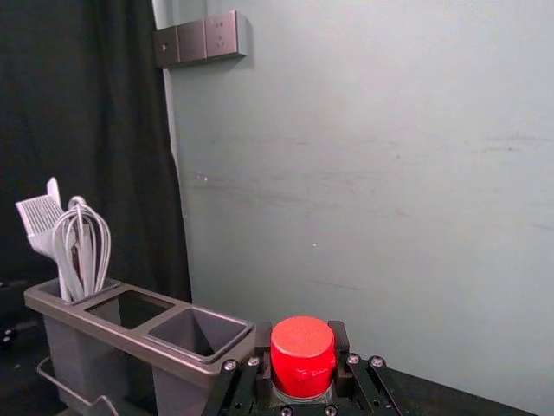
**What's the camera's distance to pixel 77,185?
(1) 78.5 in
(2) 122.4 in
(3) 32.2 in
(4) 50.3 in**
(3)

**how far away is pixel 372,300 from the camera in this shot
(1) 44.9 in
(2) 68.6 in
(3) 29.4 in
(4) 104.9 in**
(3)

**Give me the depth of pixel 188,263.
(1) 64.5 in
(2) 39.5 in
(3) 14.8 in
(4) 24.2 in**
(2)

